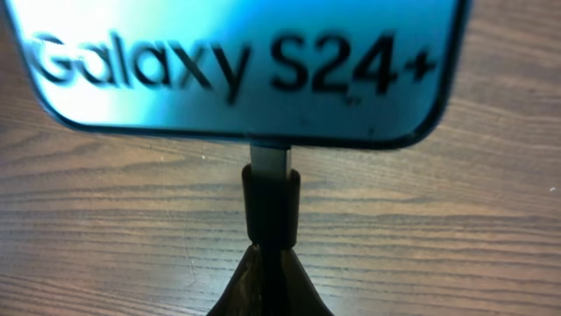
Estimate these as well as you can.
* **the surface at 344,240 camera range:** 0.217 m.
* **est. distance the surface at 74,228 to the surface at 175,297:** 0.099 m.
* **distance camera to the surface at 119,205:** 0.226 m.
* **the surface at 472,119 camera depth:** 0.207 m.
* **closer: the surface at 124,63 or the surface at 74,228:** The surface at 124,63.
